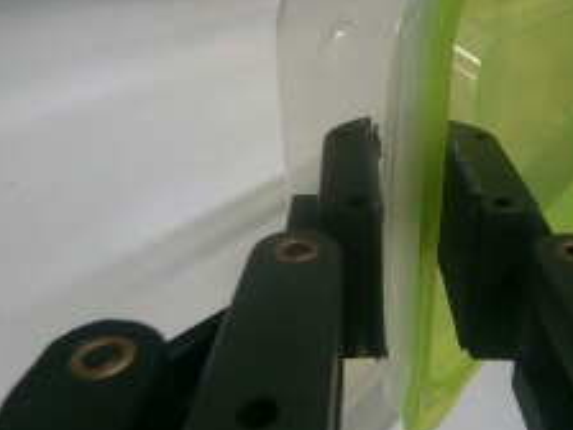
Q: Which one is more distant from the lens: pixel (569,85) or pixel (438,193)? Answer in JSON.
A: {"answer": "pixel (569,85)"}
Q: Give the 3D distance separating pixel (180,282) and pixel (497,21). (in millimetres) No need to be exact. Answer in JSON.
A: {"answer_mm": 126}
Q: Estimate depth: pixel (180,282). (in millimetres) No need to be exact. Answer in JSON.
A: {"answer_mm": 185}
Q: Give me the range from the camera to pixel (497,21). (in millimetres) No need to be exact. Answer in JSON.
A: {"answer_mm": 149}
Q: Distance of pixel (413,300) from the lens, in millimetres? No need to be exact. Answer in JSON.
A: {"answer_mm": 101}
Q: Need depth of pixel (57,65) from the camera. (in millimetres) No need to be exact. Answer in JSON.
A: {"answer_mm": 191}
